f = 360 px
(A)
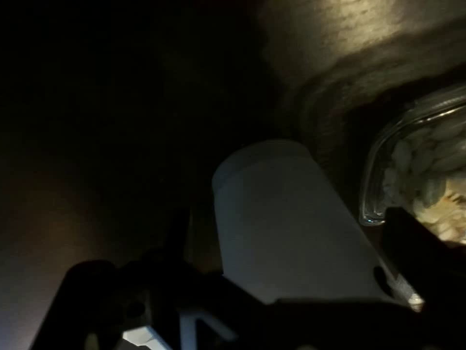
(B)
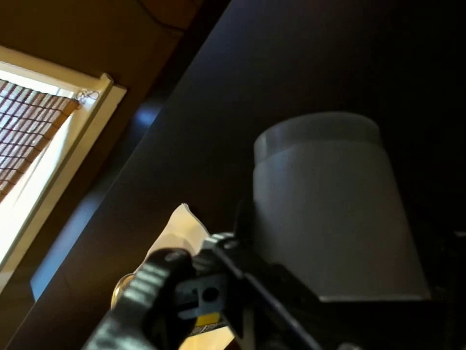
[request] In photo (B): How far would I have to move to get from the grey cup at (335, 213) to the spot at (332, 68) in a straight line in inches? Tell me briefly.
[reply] 10.3 inches or so.
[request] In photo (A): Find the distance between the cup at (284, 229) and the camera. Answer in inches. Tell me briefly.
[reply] Somewhere near 5.9 inches.
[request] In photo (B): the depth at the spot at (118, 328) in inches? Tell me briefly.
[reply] Approximately 3.4 inches.
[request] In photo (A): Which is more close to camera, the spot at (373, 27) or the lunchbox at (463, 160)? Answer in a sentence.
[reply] It looks like the spot at (373, 27) is nearer.
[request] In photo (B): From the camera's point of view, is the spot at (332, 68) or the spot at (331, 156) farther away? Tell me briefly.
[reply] The spot at (332, 68), by depth.
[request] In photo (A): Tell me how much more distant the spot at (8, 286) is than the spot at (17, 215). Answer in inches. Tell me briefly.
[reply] 2.3 inches more distance.
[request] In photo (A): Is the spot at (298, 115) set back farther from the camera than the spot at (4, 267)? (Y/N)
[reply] N
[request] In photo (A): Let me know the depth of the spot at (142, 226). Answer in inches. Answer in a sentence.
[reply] It's 9.0 inches away.
